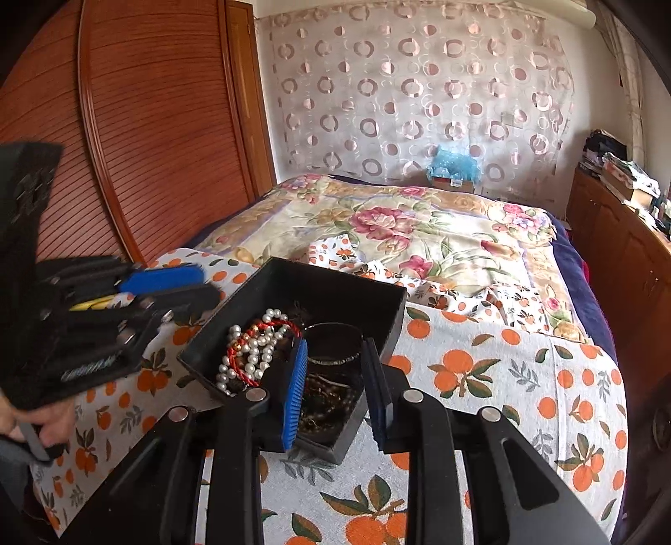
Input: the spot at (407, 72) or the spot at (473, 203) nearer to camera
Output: The spot at (473, 203) is nearer.
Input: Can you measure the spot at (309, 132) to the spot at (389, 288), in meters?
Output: Around 2.07 meters.
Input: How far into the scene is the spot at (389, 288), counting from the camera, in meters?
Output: The depth is 0.19 meters.
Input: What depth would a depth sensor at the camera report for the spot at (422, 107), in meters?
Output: Depth: 1.42 meters.
